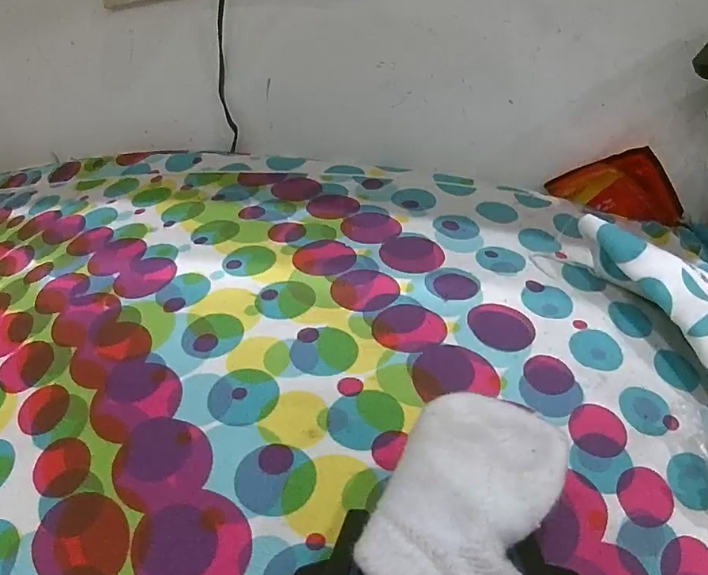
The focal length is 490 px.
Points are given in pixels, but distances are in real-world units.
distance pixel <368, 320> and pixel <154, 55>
roughly 0.243 metres
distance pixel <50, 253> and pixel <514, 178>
roughly 0.279 metres
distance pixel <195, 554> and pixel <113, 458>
roughly 0.045 metres
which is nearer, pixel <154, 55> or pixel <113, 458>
pixel <113, 458>
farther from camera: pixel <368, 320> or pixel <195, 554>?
pixel <368, 320>
